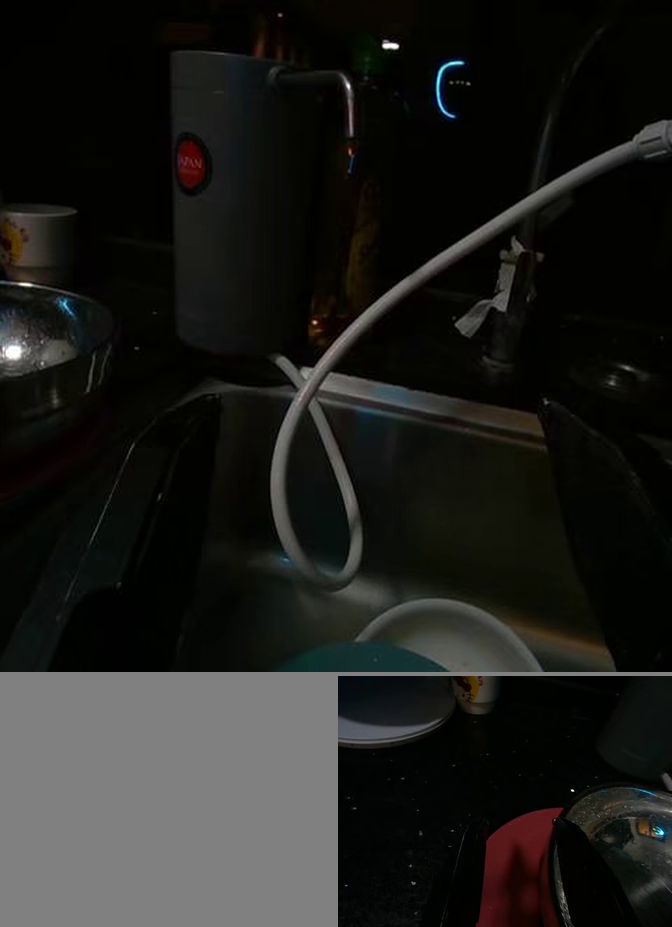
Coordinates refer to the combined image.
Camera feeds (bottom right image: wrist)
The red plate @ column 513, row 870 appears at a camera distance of 19 cm.
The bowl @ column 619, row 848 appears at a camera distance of 15 cm.
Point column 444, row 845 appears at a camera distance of 21 cm.
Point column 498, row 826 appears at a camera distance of 23 cm.
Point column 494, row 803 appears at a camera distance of 25 cm.
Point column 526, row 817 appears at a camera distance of 23 cm.
